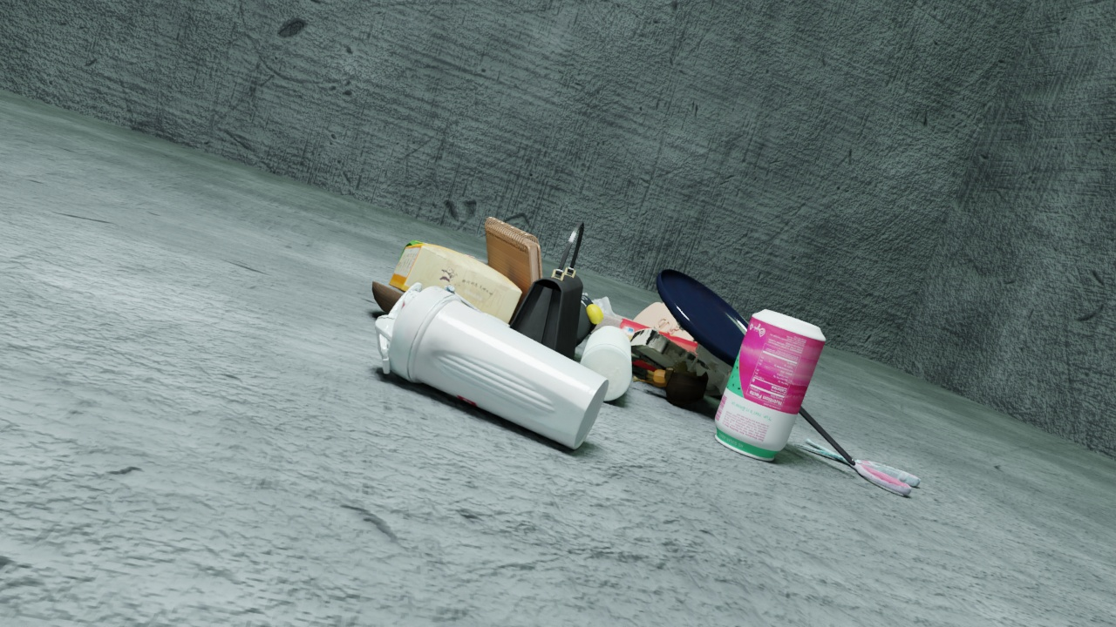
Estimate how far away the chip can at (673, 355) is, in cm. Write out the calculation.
Edge pixels: (620, 328), (731, 368)
Real size parallel to the image plane: about 18.8 cm
Size in the image = sqrt((731 - 620)^2 + (368 - 328)^2) = 118 px
Focal length: about 800 px
Depth = focal length * real size / size in the image = 800 * 18.8 / 118 = 127.5 cm
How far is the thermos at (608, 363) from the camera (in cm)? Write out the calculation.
Edge pixels: (607, 326), (607, 401)
Real size parallel to the image plane: about 10.1 cm
Size in the image = 401 - 326 = 75 px
Depth = focal length * real size / size in the image = 800 * 10.1 / 75 = 107.7 cm
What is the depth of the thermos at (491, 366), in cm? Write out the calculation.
Edge pixels: (378, 317), (600, 408)
Real size parallel to the image plane: about 22.6 cm
Size in the image = sqrt((600 - 378)^2 + (408 - 317)^2) = 240 px
Depth = focal length * real size / size in the image = 800 * 22.6 / 240 = 75.3 cm
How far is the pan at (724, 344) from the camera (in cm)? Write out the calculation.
Edge pixels: (660, 271), (853, 464)
Real size parallel to the image plane: about 36.4 cm
Size in the image = sqrt((853 - 660)^2 + (464 - 271)^2) = 273 px
Depth = focal length * real size / size in the image = 800 * 36.4 / 273 = 106.7 cm
